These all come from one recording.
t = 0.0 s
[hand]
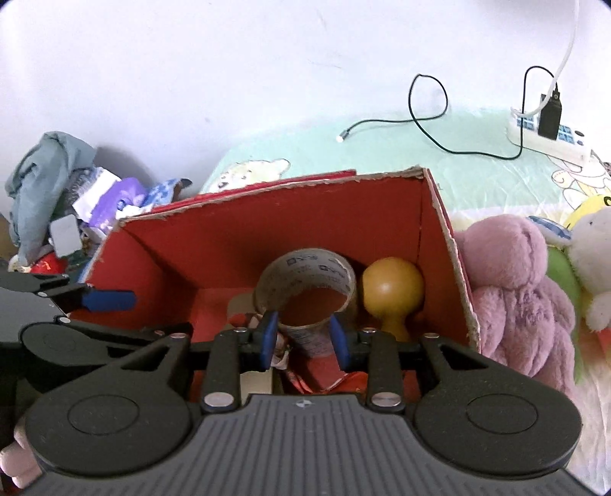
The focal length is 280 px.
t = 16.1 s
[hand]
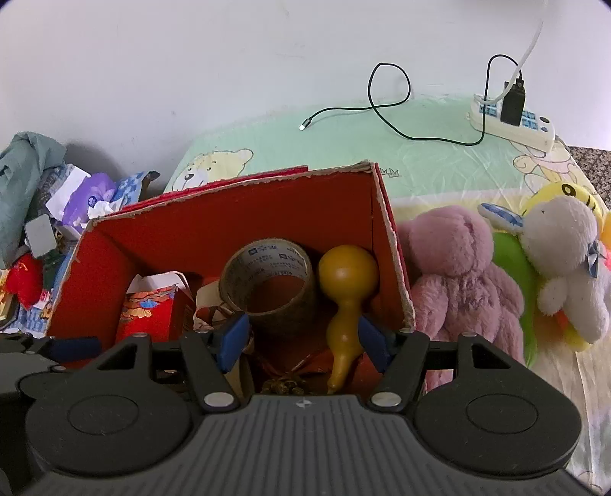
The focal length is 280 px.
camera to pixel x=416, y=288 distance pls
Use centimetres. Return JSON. {"value_cm": 16.1}
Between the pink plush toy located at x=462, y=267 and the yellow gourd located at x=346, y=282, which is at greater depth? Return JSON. {"value": "yellow gourd"}
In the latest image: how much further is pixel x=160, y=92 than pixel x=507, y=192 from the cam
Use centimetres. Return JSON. {"value_cm": 18.2}
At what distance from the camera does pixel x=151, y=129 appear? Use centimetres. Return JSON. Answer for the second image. {"value_cm": 57.0}
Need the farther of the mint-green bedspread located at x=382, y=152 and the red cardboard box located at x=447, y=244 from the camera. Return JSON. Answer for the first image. {"value": "mint-green bedspread"}
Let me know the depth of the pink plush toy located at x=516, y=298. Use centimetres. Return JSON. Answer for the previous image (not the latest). {"value_cm": 12.7}
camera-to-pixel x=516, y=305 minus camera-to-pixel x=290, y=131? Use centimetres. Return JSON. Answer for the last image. {"value_cm": -35.3}
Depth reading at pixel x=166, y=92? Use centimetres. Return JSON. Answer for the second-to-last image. {"value_cm": 51.6}
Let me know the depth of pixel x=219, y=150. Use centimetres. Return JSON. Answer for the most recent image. {"value_cm": 51.6}
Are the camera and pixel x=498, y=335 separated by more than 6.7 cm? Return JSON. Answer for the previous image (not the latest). {"value": true}
